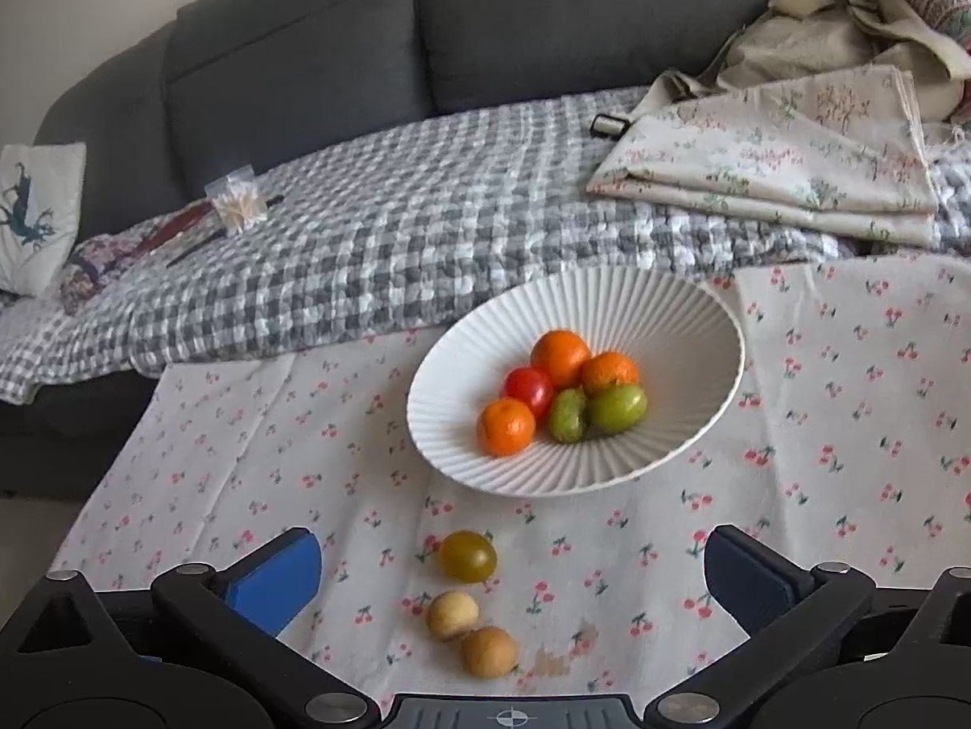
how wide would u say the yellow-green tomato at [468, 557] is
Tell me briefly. 1.2 in
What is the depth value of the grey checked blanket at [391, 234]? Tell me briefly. Depth: 21.9 in.
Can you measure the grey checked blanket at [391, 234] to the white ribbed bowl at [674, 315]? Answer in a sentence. I'd say 11.5 in.
